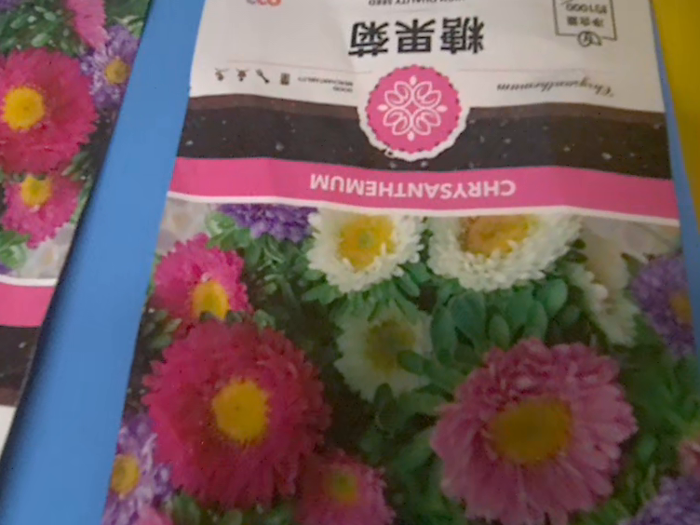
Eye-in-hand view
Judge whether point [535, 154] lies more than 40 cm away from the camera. No
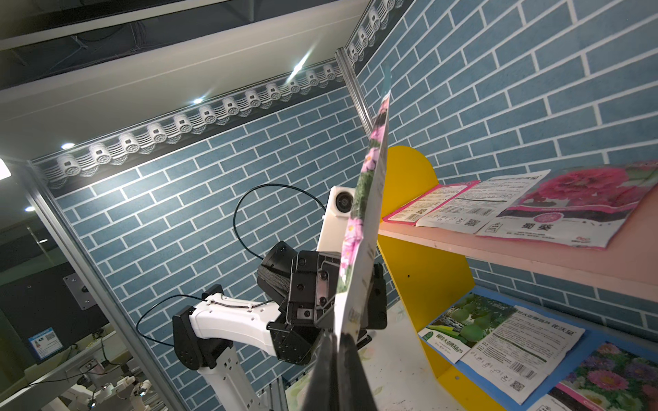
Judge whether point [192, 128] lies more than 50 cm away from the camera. Yes
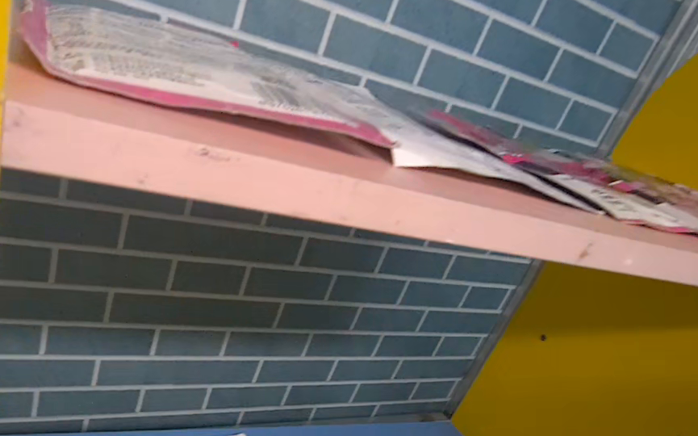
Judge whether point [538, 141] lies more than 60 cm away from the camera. Yes
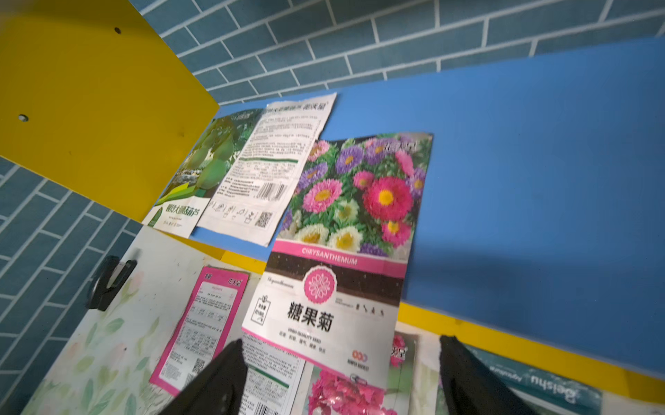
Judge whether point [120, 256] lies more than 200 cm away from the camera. No
